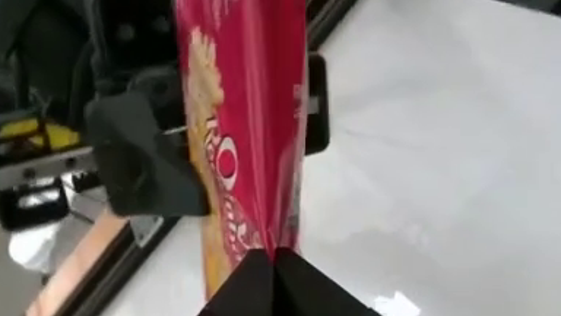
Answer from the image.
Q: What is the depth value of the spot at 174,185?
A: I'd estimate 18.2 centimetres.
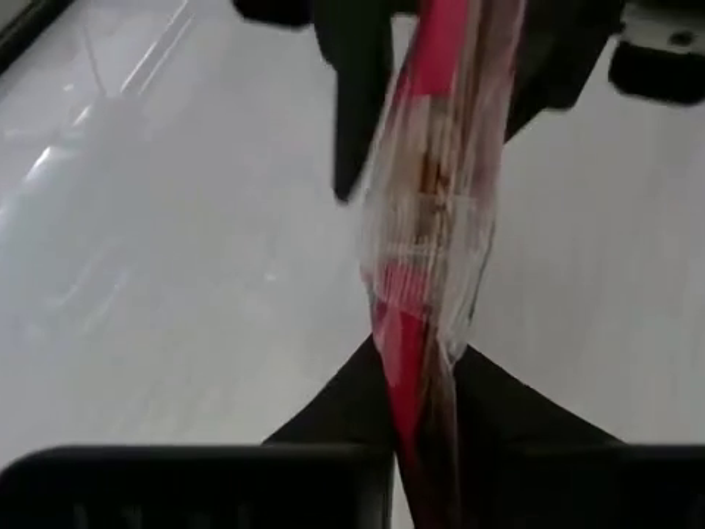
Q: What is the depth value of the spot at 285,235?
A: I'd estimate 30.8 centimetres.
